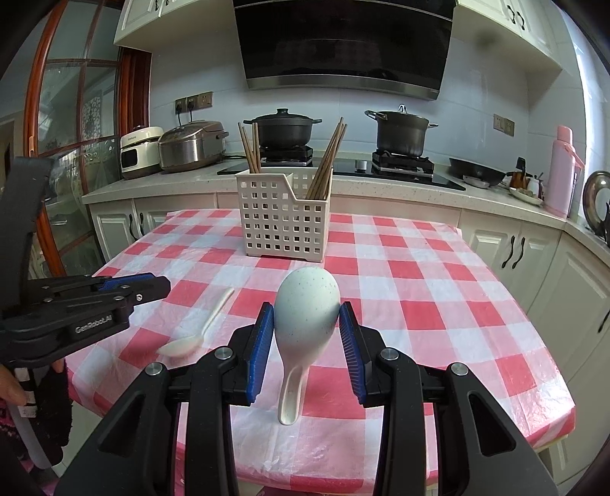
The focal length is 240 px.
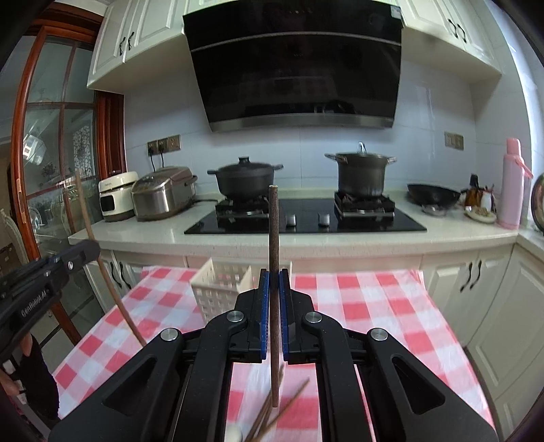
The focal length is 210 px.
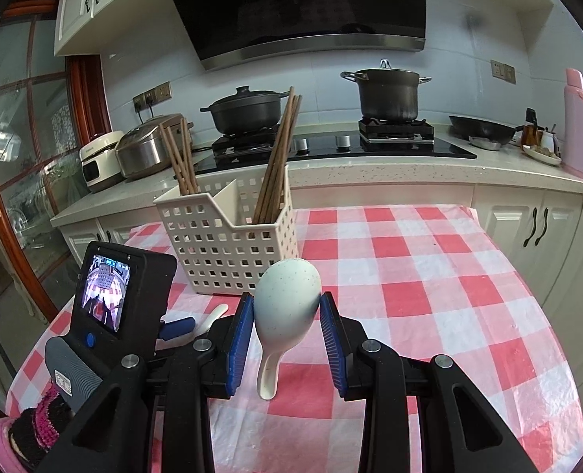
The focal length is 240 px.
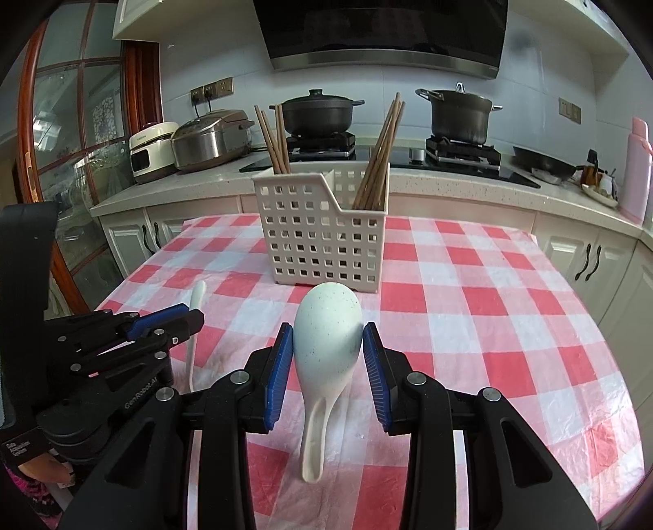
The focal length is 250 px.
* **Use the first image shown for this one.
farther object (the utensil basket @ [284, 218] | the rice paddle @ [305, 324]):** the utensil basket
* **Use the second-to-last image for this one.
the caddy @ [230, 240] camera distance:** 26 cm
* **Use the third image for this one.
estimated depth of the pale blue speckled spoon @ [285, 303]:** 12 cm
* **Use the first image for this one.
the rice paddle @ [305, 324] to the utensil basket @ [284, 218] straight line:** 28 cm
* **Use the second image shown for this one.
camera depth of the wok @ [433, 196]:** 76 cm
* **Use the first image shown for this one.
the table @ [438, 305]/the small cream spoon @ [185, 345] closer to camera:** the small cream spoon
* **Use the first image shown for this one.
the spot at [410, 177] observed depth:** 68 cm
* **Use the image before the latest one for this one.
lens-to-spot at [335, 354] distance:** 8 cm
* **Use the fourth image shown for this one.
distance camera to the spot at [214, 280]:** 35 cm
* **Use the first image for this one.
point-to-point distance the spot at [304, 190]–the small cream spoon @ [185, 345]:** 32 cm
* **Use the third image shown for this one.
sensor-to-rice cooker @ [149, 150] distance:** 73 cm
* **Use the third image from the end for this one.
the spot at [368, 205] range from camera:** 70 cm
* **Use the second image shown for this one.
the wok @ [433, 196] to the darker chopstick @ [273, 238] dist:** 99 cm
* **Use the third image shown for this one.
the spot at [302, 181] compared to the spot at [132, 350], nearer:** the spot at [132, 350]
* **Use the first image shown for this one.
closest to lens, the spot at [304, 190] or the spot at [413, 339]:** the spot at [413, 339]
